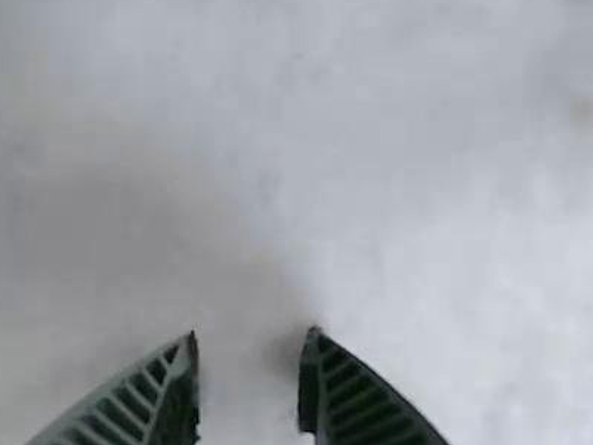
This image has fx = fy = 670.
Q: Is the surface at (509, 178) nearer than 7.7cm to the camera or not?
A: No.
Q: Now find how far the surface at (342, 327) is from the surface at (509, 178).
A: 4.0cm.
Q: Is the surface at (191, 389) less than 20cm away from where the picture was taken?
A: Yes.
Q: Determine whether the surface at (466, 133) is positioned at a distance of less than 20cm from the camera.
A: Yes.
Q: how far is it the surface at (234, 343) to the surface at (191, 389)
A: 1.6cm.
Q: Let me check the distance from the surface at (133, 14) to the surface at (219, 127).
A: 2.6cm.
